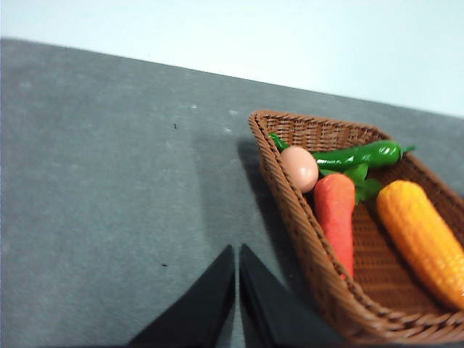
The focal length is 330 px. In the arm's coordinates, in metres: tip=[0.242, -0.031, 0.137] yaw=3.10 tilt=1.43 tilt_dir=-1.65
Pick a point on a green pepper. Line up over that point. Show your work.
Green pepper: at (359, 155)
Where the gripper would land: below the image
Offset right in the image ≈ 0.164 m
Offset up in the image ≈ 0.272 m
Image right, in the arm's axes = (cos(yaw), sin(yaw)) = (cos(3.10), sin(3.10)) = (-0.999, 0.042)
Image up, in the arm's axes = (-sin(yaw), cos(yaw)) = (-0.042, -0.999)
Move = offset right × image right + offset up × image up = 0.164 × (-0.999, 0.042) + 0.272 × (-0.042, -0.999) = (-0.175, -0.265) m
Target = tip + move = (0.242, -0.031) + (-0.175, -0.265) = (0.067, -0.296) m
Distance to move = √((-0.175)² + (-0.265)²) = 0.318 m
Lined up to begin with (within 0.02 m)? 0.318 ≥ 0.02, so no
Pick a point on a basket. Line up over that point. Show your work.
Basket: at (304, 262)
Where the gripper would land: below the image
Offset right in the image ≈ 0.074 m
Offset up in the image ≈ 0.104 m
Image right, in the arm's axes = (cos(yaw), sin(yaw)) = (cos(3.10), sin(3.10)) = (-0.999, 0.042)
Image up, in the arm's axes = (-sin(yaw), cos(yaw)) = (-0.042, -0.999)
Move = offset right × image right + offset up × image up = 0.074 × (-0.999, 0.042) + 0.104 × (-0.042, -0.999) = (-0.078, -0.101) m
Target = tip + move = (0.242, -0.031) + (-0.078, -0.101) = (0.164, -0.132) m
Distance to move = √((-0.078)² + (-0.101)²) = 0.128 m
Lined up to begin with (within 0.02 m)? 0.128 ≥ 0.02, so no
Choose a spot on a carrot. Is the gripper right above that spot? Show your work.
Carrot: at (335, 218)
Where the gripper would land: below the image
Offset right in the image ≈ 0.107 m
Offset up in the image ≈ 0.151 m
Image right, in the arm's axes = (cos(yaw), sin(yaw)) = (cos(3.10), sin(3.10)) = (-0.999, 0.042)
Image up, in the arm's axes = (-sin(yaw), cos(yaw)) = (-0.042, -0.999)
Move = offset right × image right + offset up × image up = 0.107 × (-0.999, 0.042) + 0.151 × (-0.042, -0.999) = (-0.113, -0.146) m
Target = tip + move = (0.242, -0.031) + (-0.113, -0.146) = (0.129, -0.177) m
Distance to move = √((-0.113)² + (-0.146)²) = 0.185 m
Lined up (within 0.02 m)? 0.185 ≥ 0.02, so no
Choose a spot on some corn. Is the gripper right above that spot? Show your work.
Corn: at (424, 240)
Where the gripper would land: below the image
Offset right in the image ≈ 0.182 m
Offset up in the image ≈ 0.133 m
Image right, in the arm's axes = (cos(yaw), sin(yaw)) = (cos(3.10), sin(3.10)) = (-0.999, 0.042)
Image up, in the arm's axes = (-sin(yaw), cos(yaw)) = (-0.042, -0.999)
Move = offset right × image right + offset up × image up = 0.182 × (-0.999, 0.042) + 0.133 × (-0.042, -0.999) = (-0.187, -0.125) m
Target = tip + move = (0.242, -0.031) + (-0.187, -0.125) = (0.055, -0.156) m
Distance to move = √((-0.187)² + (-0.125)²) = 0.225 m
Lined up (within 0.02 m)? 0.225 ≥ 0.02, so no
